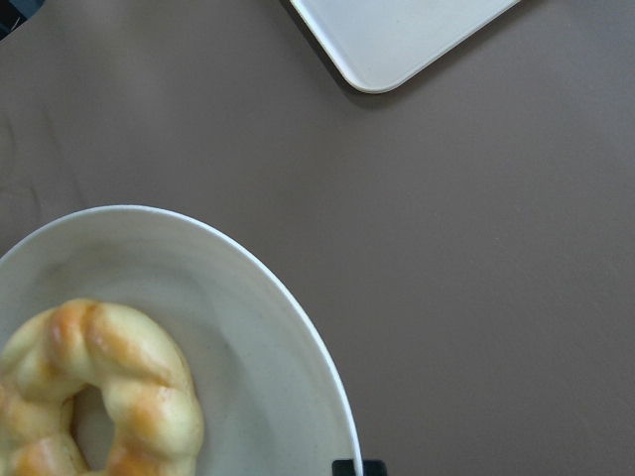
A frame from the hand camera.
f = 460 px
the spot at 206,154 compared to the spot at 208,411, nearer:
the spot at 208,411
the spot at 152,308 z distance from camera:
19.4cm
the spot at 30,19-the spot at 300,49 closer to camera:
the spot at 300,49
camera range to the spot at 113,38:
48.8cm
the spot at 40,68 depth (from camera):
51.1cm
